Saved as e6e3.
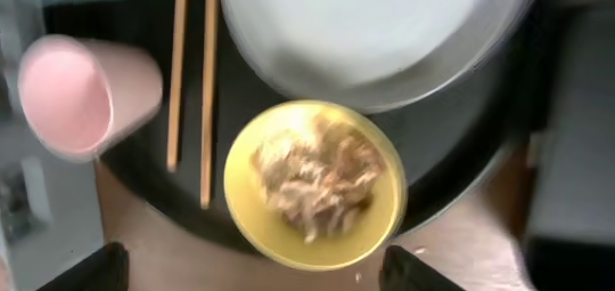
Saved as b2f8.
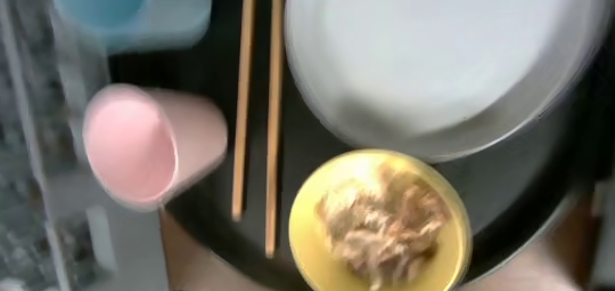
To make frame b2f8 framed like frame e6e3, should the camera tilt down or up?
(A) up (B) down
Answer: B
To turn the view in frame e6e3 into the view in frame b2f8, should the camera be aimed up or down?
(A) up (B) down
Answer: A
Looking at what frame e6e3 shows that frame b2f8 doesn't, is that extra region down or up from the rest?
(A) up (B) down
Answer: B
